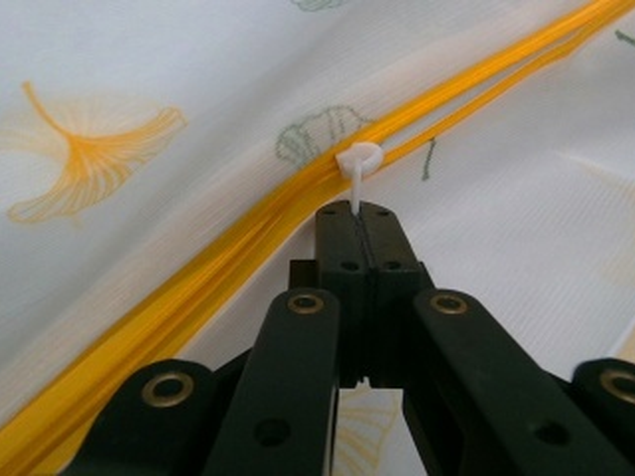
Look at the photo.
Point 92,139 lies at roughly 0.132 m from the camera.
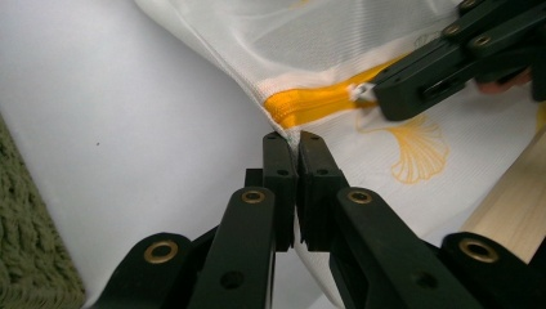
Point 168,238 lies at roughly 0.064 m from the camera.
